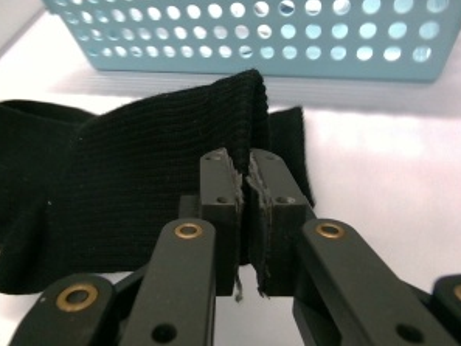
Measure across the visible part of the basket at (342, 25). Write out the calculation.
Real size ≈ 26.0 cm
Edges: (69, 27), (460, 27)
Apparent size = 460 - 69 = 391 px
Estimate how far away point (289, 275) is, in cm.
7.7
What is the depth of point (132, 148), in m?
0.176
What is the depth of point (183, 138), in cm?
16.2
